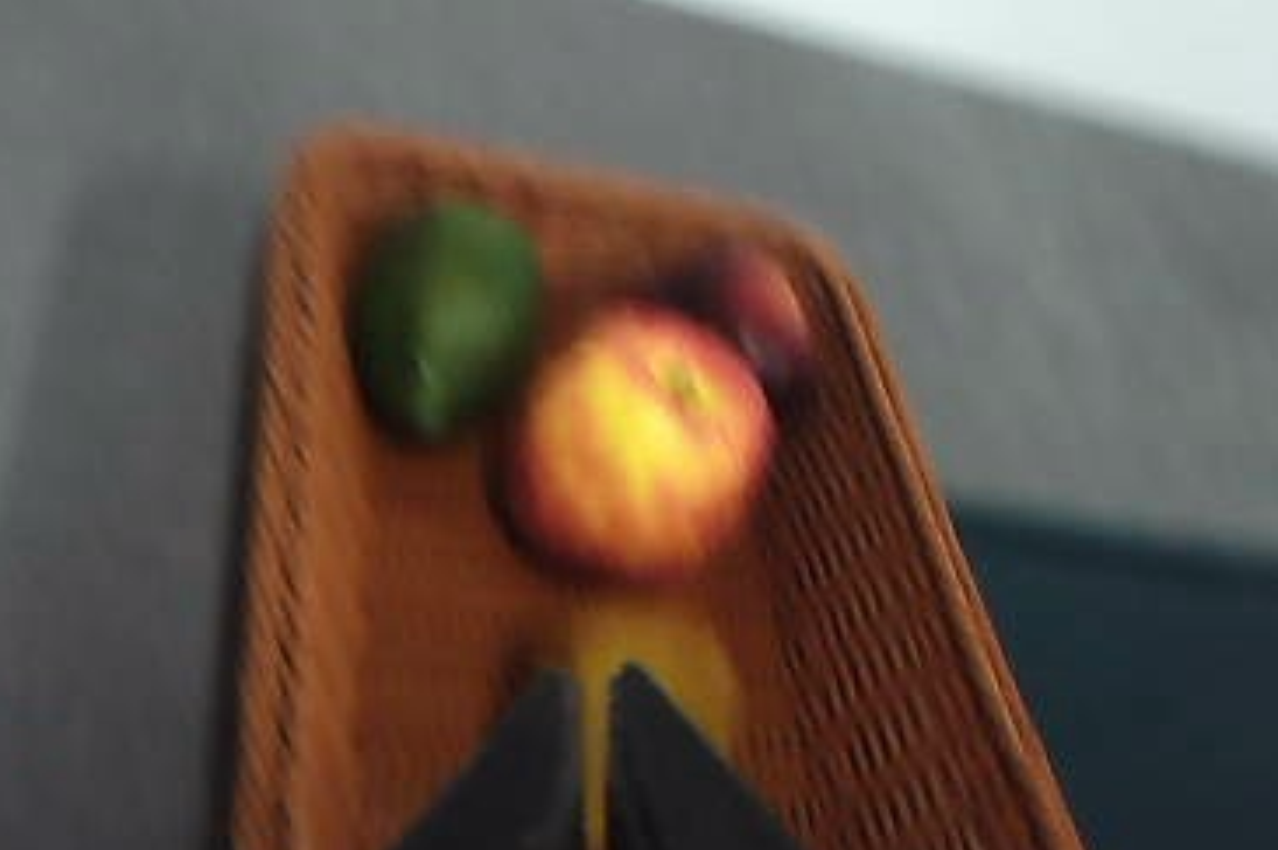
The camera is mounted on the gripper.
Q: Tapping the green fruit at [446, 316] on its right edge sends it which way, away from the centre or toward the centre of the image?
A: Away from the centre
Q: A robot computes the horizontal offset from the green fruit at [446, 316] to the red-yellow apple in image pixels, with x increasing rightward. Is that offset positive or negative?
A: Positive
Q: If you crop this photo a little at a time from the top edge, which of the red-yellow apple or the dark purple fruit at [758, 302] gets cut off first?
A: The dark purple fruit
